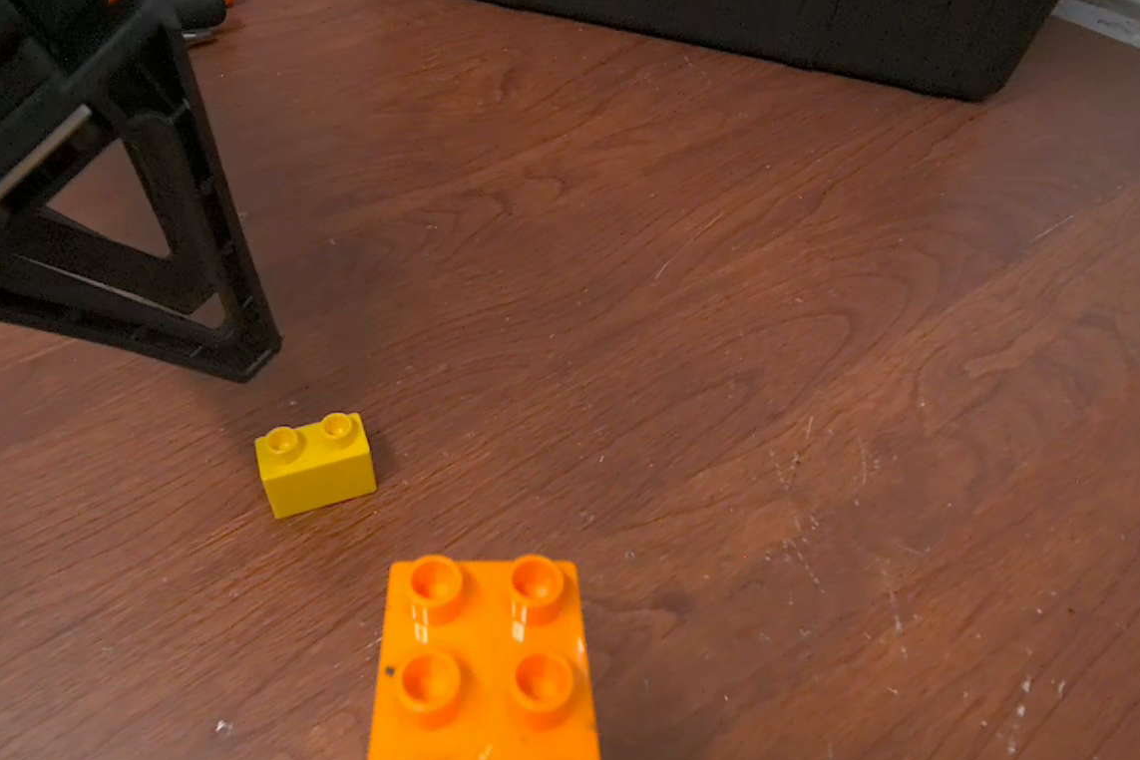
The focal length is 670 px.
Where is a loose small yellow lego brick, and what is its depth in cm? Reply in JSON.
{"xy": [314, 465], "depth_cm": 18.6}
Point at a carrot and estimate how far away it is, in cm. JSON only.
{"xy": [484, 690], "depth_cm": 8.9}
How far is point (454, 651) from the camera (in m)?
0.09
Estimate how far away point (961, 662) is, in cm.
17.6
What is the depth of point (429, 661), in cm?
9.0
